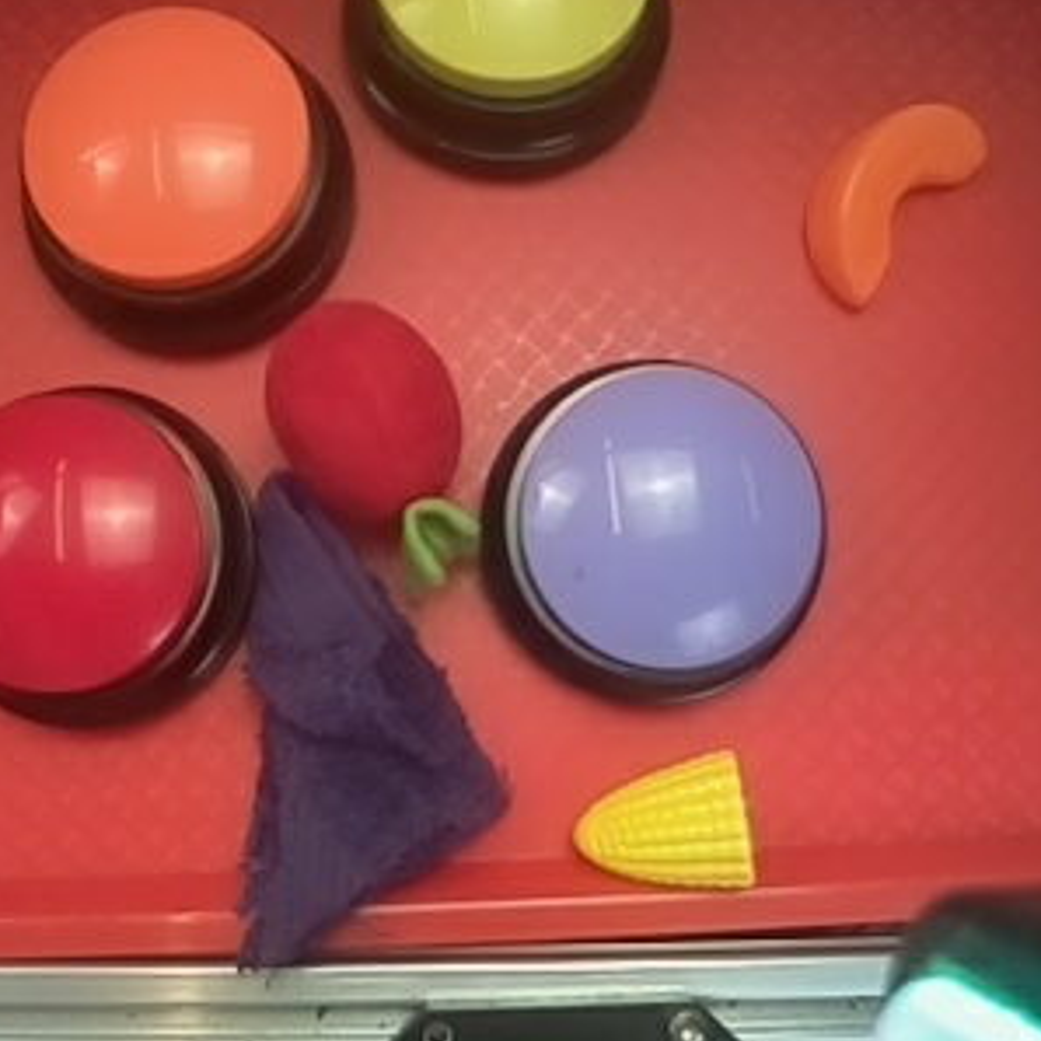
Straight-line distance, the small glossy orange curved toy at pixel (923,144) to the orange button at pixel (172,144): 19.3 cm.
To fit around the orange button, the fingers should spread 6.9 cm.
The small glossy orange curved toy at pixel (923,144) lies at roughly 29.7 cm from the camera.
